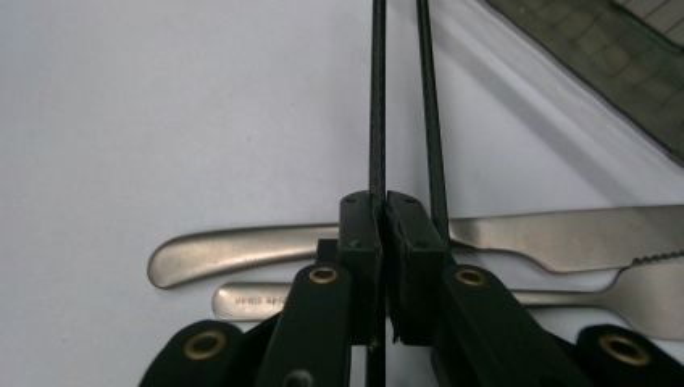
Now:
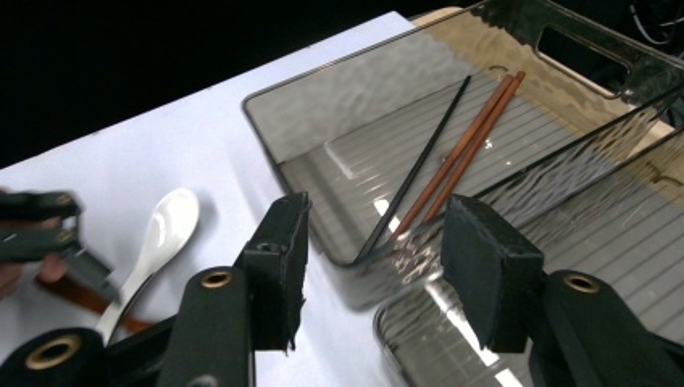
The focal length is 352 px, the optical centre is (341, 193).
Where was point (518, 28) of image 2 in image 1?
out of view
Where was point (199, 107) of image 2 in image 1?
out of view
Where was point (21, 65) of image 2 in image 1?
out of view
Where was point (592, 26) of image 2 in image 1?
out of view
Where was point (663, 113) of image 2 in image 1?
out of view
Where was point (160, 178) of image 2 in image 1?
out of view
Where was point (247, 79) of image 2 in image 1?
out of view
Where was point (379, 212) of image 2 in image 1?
out of view
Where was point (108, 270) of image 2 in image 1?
out of view
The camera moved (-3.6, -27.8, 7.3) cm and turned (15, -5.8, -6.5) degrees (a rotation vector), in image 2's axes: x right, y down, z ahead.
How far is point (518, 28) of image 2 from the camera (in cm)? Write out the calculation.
Same point in image 1: out of view, so can't triangulate
Depth by eye ≈ 31.6 cm
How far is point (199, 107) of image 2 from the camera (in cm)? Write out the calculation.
Same point in image 1: out of view, so can't triangulate
Depth by eye ≈ 37.7 cm
